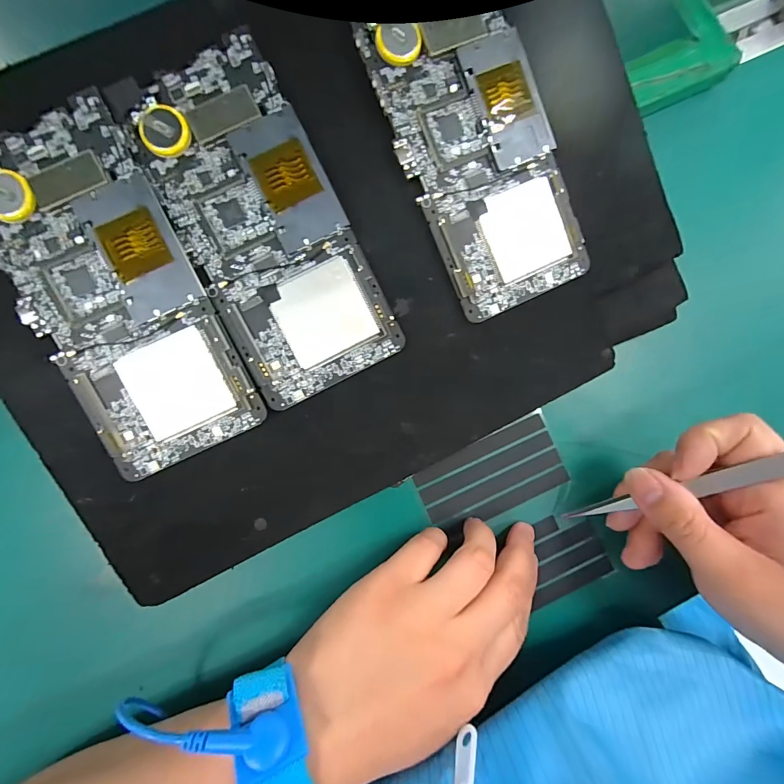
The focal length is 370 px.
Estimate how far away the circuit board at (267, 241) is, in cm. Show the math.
Endpoints: (180, 69), (338, 382)
Actual span ≈ 16.0 cm
Span in pixels = sqrt((338 - 180)^2 + (382 - 69)^2) = 351 px
Distance = focal length * actual span / span in pixels = 370 * 16.0 / 351 = 16.9 cm
